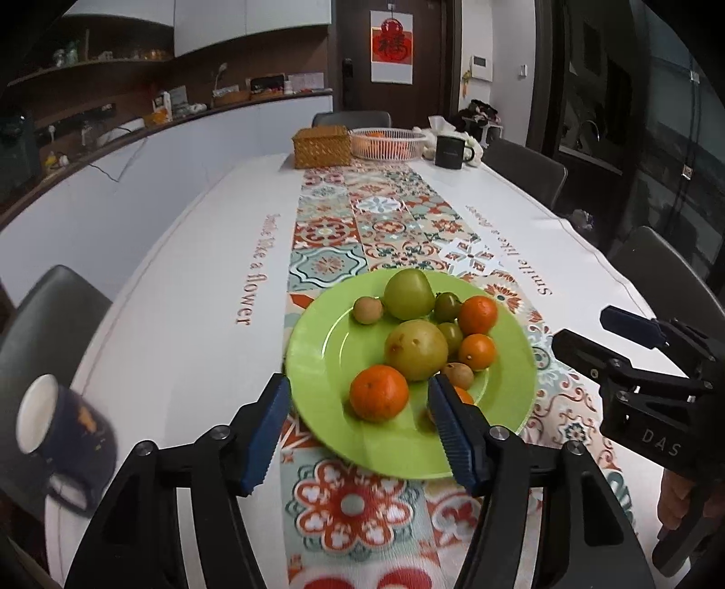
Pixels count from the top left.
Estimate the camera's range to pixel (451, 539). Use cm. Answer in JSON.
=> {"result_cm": 13.1}
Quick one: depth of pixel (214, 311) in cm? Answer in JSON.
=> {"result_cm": 29.2}
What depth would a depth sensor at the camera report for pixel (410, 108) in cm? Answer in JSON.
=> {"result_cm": 180.9}
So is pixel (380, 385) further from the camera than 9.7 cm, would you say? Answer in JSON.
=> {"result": true}
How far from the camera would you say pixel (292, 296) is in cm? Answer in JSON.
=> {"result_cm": 30.9}
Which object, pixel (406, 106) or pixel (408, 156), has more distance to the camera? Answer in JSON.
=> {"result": "pixel (406, 106)"}
